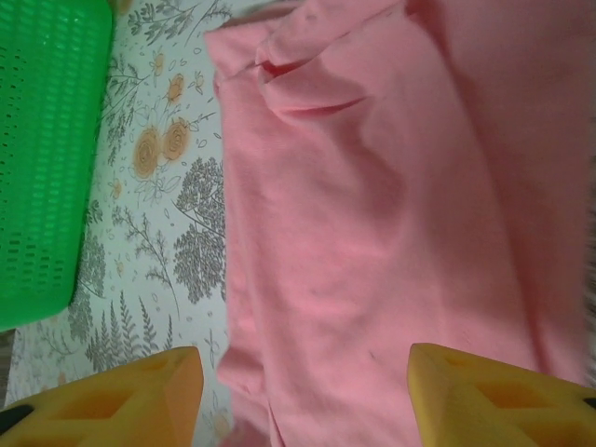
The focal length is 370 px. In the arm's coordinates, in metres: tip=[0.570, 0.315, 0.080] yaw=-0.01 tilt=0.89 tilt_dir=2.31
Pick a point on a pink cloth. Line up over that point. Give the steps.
Pink cloth: pixel (406, 143)
Spot straight below the gripper: (396, 337)
Offset right in the image ≈ 0.007 m
Offset up in the image ≈ 0.073 m
Image right, in the arm's axes = (cos(yaw), sin(yaw)) = (cos(-0.01), sin(-0.01)) = (1.000, -0.010)
Image up, in the arm's axes = (-sin(yaw), cos(yaw)) = (0.010, 1.000)
Move = offset right × image right + offset up × image up = 0.007 × (1.000, -0.010) + 0.073 × (0.010, 1.000) = (0.008, 0.073) m
Goal = tip + move = (0.570, 0.315) + (0.008, 0.073) = (0.578, 0.388) m
Distance to move = √(0.008² + 0.073²) = 0.073 m
Lined up before the move (within 0.02 m)? 0.073 ≥ 0.02, so no
